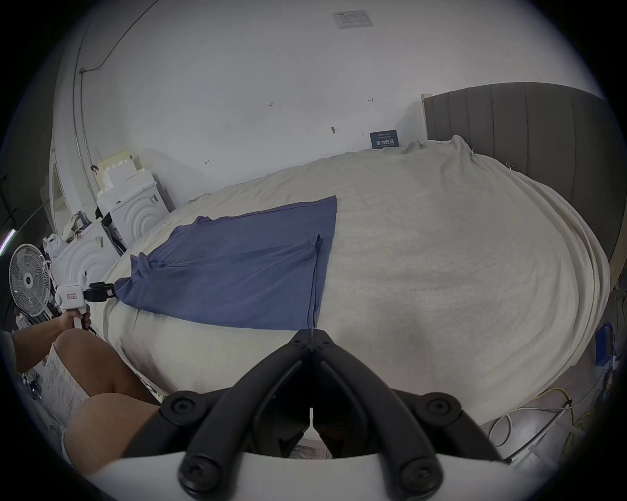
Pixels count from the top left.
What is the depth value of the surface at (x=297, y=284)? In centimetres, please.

24.4 centimetres

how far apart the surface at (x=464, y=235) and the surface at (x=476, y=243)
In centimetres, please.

2.5 centimetres

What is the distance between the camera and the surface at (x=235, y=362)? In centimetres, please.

17.2 centimetres

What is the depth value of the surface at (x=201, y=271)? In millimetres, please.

325 millimetres

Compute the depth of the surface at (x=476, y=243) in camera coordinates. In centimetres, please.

19.9 centimetres

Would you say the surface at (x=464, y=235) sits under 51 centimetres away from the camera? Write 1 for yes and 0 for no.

1

